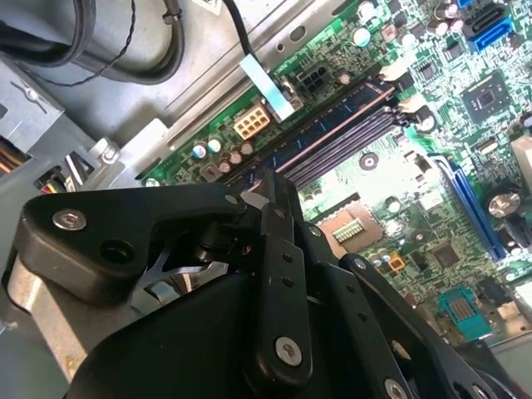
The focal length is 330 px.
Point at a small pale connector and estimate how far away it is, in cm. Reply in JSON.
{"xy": [253, 120], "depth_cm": 18.0}
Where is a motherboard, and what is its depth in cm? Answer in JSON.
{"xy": [403, 145], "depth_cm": 20.1}
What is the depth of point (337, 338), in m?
0.075
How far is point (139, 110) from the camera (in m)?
0.204
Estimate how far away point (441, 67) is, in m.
0.177
